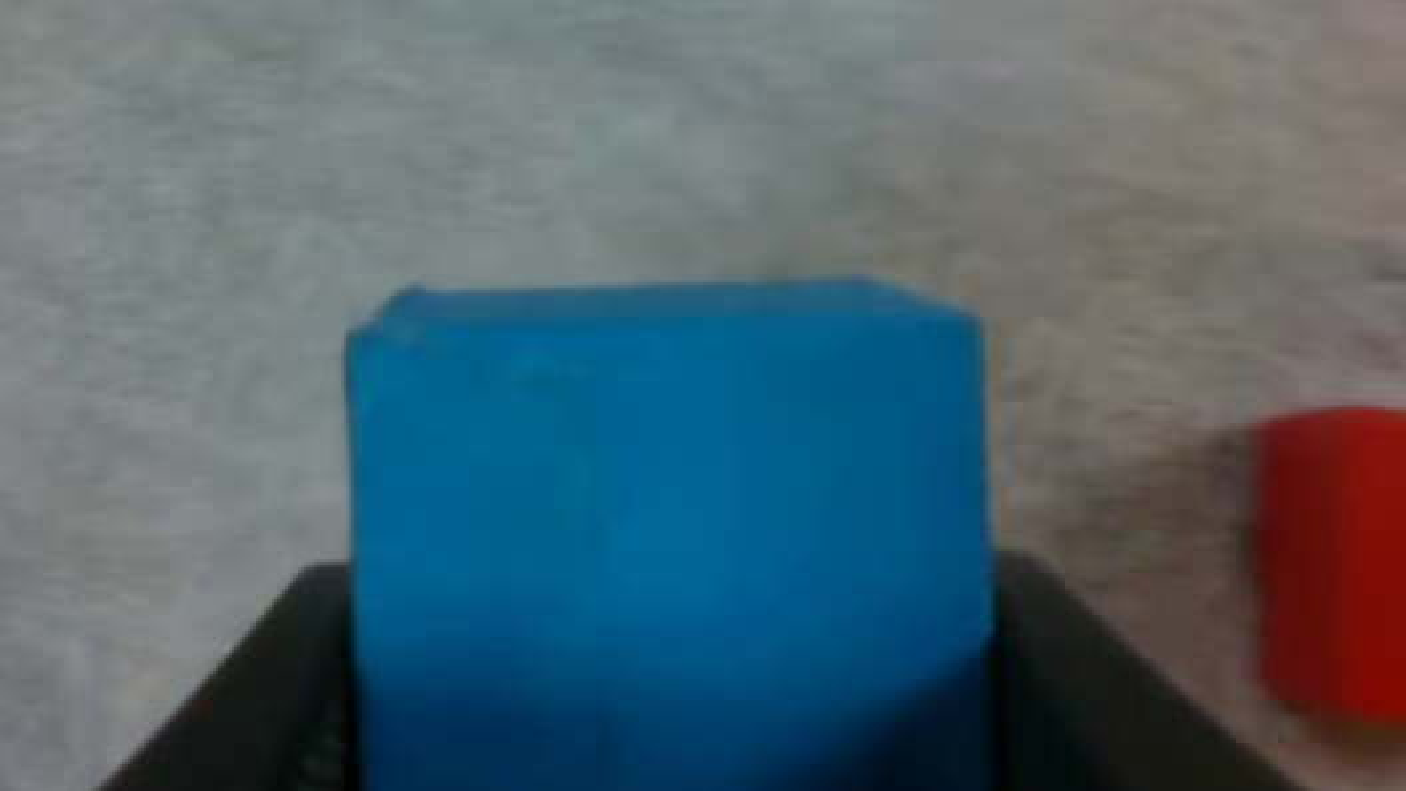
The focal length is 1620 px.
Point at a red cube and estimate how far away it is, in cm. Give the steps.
Location: (1332, 563)
Endpoints: (1328, 408), (1328, 717)
Apparent size = 717 - 408 = 309 px
True size ≈ 4.2 cm
Distance = focal length · true size / apparent size = 1620 · 4.2 / 309 = 22.0 cm
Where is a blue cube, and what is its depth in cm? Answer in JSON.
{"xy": [667, 539], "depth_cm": 10.9}
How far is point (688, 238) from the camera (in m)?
0.259
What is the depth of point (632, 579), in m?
0.109
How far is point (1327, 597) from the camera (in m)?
0.221
